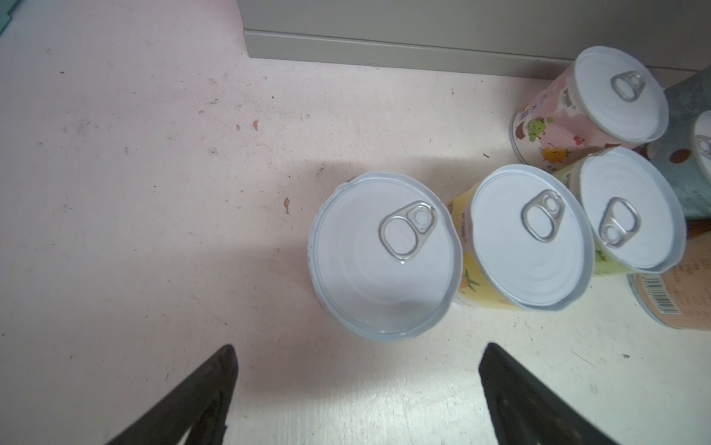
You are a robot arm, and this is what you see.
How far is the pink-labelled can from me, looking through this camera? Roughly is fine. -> About 17 cm
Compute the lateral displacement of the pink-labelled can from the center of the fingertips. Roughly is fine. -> 17 cm to the right
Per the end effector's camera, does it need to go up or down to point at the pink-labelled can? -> Up
